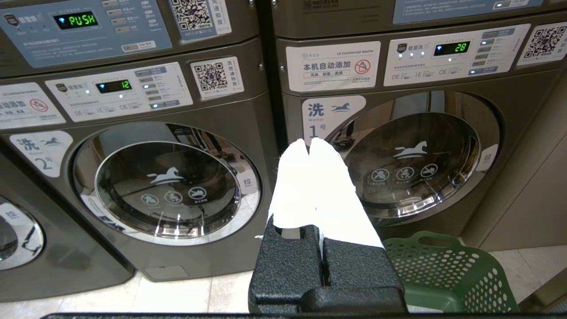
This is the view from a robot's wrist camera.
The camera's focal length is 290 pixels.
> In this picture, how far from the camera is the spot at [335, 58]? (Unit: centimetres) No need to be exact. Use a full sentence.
From the viewpoint of this photo, the spot at [335, 58] is 59 centimetres away.
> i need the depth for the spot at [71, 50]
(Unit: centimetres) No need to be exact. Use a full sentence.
Looking through the camera, the spot at [71, 50] is about 55 centimetres away.
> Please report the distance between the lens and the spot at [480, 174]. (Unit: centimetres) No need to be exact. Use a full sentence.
From the viewpoint of this photo, the spot at [480, 174] is 88 centimetres away.
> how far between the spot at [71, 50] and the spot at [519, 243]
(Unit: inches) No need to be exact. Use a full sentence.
The segment joining the spot at [71, 50] and the spot at [519, 243] has a length of 67 inches.
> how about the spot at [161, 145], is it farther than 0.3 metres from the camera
yes
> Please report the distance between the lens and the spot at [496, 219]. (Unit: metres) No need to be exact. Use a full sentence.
Relative to the camera, the spot at [496, 219] sits at a depth of 1.08 metres.
